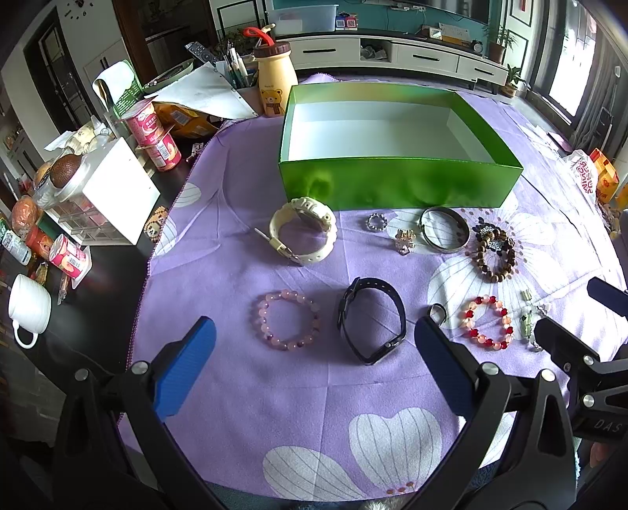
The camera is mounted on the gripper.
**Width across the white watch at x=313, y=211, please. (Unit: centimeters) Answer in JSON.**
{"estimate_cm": 6.1}

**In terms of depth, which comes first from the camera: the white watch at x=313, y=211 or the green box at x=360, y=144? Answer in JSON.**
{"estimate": "white watch"}

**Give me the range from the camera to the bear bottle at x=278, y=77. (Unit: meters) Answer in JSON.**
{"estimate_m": 0.325}

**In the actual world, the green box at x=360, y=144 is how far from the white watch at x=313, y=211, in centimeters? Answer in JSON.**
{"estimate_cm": 17.3}

